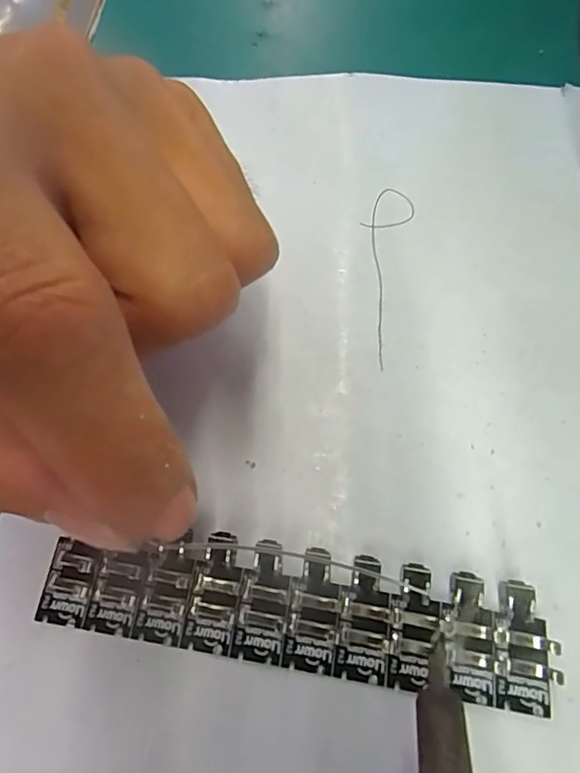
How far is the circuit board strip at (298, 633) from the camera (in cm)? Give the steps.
Edge pixels: (52, 561), (562, 654)
Real span: about 11.4 cm
Apparent span = sqrt((562 - 52)^2 + (654 - 561)^2) = 518 px
Focal length: about 510 px
Depth = focal length * real span / apparent span = 510 * 11.4 / 518 = 11.2 cm
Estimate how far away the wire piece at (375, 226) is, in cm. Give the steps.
Edge pixels: (413, 202), (379, 370)
Real span: about 5.4 cm
Apparent span = sqrt((413 - 379)^2 + (370 - 202)^2) = 171 px
Depth = focal length * real span / apparent span = 510 * 5.4 / 171 = 16.1 cm
